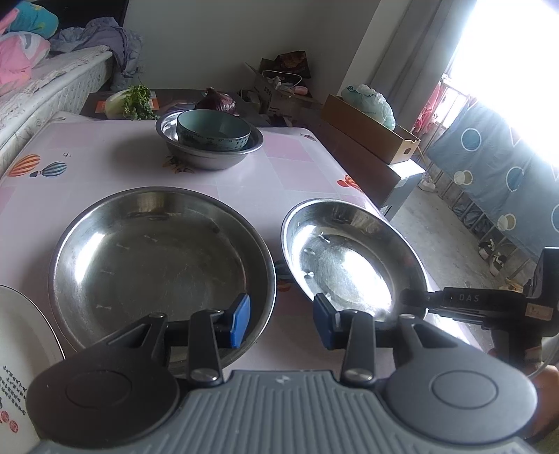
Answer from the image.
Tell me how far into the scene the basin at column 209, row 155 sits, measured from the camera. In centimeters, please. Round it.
32 cm
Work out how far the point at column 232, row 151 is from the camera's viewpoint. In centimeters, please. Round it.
35 cm
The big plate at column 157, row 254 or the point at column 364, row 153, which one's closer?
The big plate at column 157, row 254
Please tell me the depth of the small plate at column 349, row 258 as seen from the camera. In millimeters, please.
300 mm
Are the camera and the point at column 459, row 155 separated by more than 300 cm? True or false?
False
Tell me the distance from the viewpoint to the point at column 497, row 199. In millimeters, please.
1601 mm
